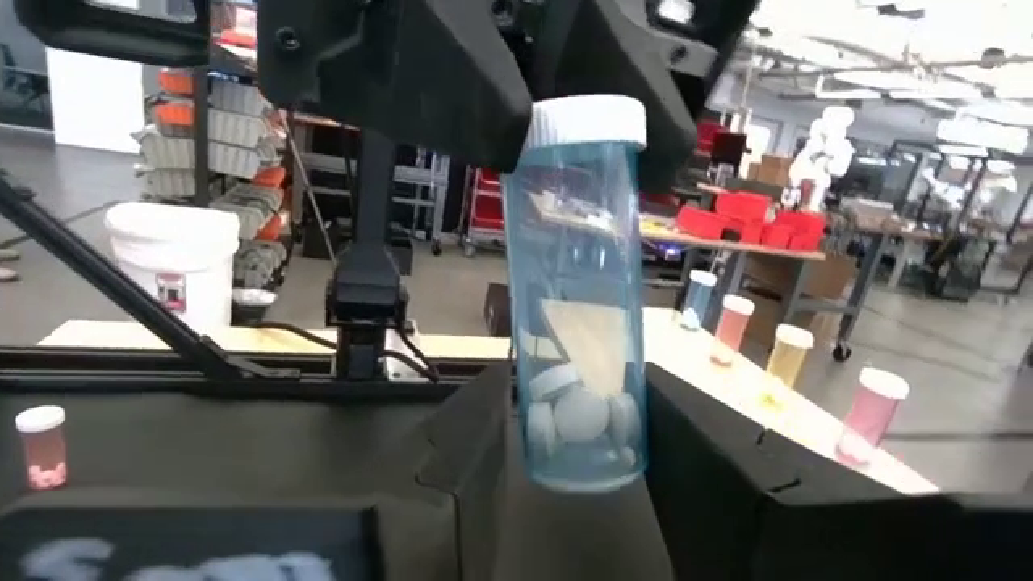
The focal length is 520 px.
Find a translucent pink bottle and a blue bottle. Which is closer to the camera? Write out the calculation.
Translucent pink bottle: pixel (41, 420), depth ≈ 38.9 cm
Blue bottle: pixel (572, 186), depth ≈ 8.0 cm
Comparison: 8.0 < 38.9
Closer to the camera: blue bottle
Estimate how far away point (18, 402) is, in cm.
48.8
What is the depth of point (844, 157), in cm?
299.7
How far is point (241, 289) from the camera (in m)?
2.538
